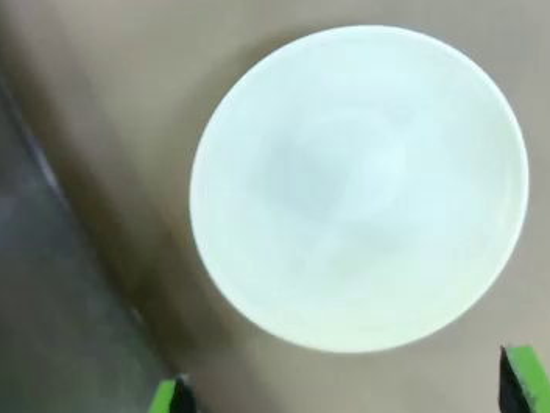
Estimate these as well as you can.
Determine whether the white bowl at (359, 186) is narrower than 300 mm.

yes

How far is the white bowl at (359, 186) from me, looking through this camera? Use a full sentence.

The range from the camera to the white bowl at (359, 186) is 186 mm.

